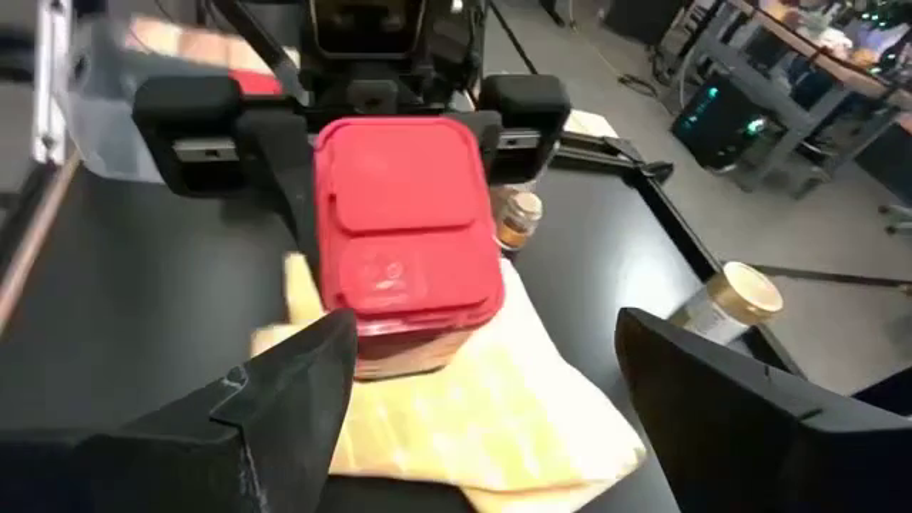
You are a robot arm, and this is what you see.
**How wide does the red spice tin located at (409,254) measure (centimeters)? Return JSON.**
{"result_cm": 5.0}

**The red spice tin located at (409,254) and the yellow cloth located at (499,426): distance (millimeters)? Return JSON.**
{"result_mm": 255}

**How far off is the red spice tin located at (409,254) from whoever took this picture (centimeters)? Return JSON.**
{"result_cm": 13.0}

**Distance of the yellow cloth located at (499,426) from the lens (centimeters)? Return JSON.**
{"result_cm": 34.5}

